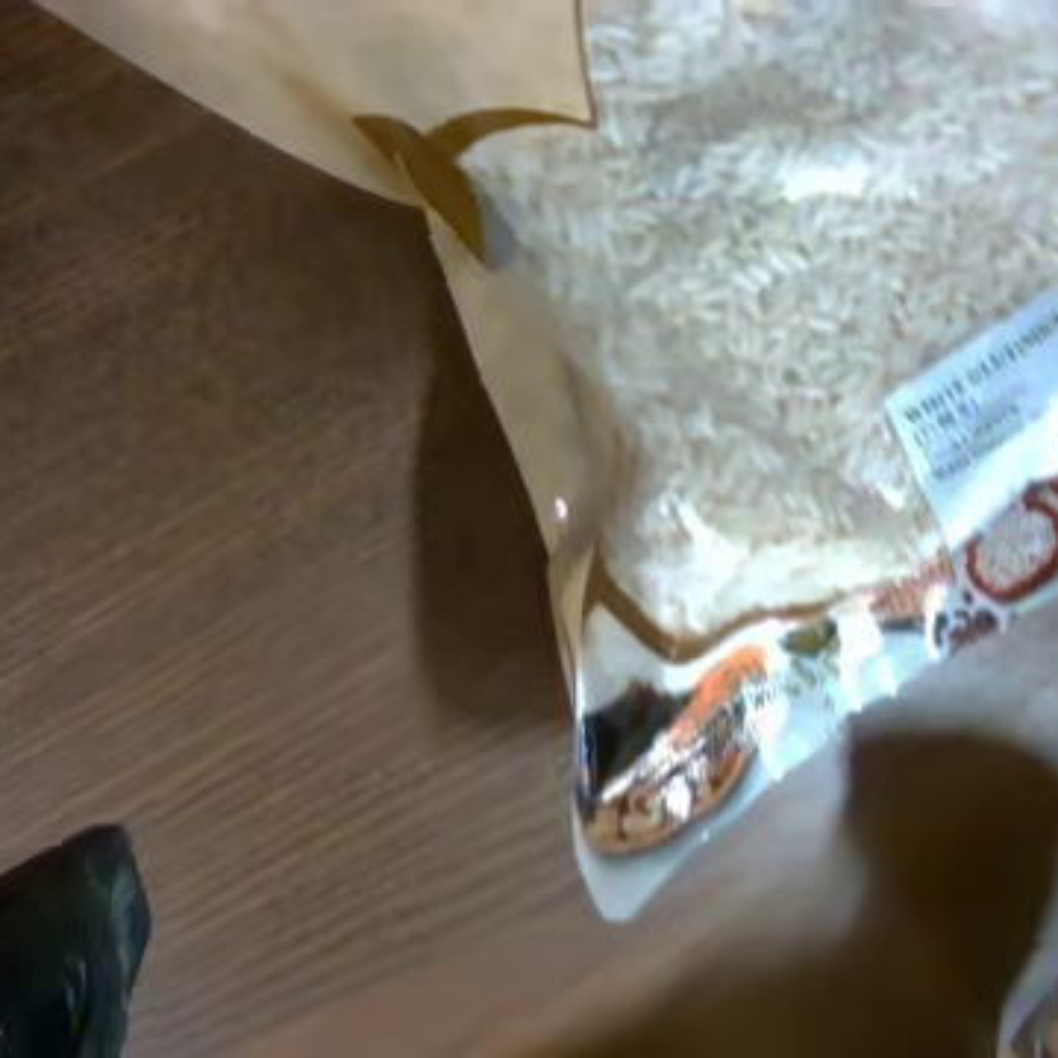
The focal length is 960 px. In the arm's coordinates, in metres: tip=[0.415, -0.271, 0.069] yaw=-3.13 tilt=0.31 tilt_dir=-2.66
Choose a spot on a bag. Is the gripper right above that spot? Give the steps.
Bag: at (812, 210)
Spot straight below the gripper: (497, 608)
Offset right in the picture ≈ 0.045 m
Offset up in the picture ≈ 0.065 m
Picture right, in the arm's axes = (cos(yaw), sin(yaw)) = (cos(-3.13), sin(-3.13)) = (-1.000, -0.012)
Picture up, in the arm's axes = (-sin(yaw), cos(yaw)) = (0.012, -1.000)
Move = offset right × picture right + offset up × picture up = 0.045 × (-1.000, -0.012) + 0.065 × (0.012, -1.000) = (-0.044, -0.066) m
Target = tip + move = (0.415, -0.271) + (-0.044, -0.066) = (0.371, -0.337) m
Length of the move = √((-0.044)² + (-0.066)²) = 0.079 m
Lined up (within 0.02 m)? 0.079 ≥ 0.02, so no
